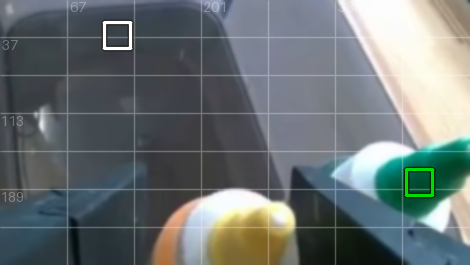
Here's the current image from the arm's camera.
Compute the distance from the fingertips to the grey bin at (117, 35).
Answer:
0.154 m
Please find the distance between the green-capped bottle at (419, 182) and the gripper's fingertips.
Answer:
0.044 m
